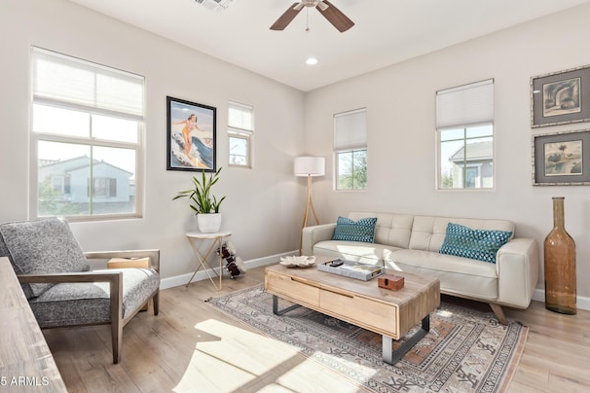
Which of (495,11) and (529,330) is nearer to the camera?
(529,330)

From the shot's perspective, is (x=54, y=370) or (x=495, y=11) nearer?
(x=54, y=370)

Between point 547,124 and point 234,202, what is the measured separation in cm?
360

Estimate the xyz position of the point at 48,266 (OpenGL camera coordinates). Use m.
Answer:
(-1.70, -0.48, -2.02)

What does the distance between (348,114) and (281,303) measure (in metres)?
2.98

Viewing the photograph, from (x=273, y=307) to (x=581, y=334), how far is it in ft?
8.02

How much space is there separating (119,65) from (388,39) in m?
2.92

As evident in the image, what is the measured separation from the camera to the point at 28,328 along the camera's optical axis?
0.71 metres

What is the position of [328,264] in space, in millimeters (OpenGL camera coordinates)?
(294, -593, -2603)

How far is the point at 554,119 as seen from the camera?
2908mm

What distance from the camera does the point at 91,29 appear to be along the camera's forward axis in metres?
2.79

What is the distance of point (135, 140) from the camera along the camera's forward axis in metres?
3.18

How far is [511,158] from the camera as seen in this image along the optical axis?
3.15 meters

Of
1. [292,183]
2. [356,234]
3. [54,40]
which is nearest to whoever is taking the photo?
[54,40]

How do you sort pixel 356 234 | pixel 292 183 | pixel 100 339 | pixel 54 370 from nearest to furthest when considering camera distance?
1. pixel 54 370
2. pixel 100 339
3. pixel 356 234
4. pixel 292 183

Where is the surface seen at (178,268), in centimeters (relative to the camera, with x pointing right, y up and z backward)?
(-138, -86, -350)

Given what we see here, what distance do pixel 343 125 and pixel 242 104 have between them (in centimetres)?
158

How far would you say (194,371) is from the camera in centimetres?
184

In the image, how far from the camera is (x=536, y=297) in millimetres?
2992

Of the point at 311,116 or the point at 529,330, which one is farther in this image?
the point at 311,116

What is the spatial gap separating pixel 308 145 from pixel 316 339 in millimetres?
3453

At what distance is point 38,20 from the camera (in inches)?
99.1

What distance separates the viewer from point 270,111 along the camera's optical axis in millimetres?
4538
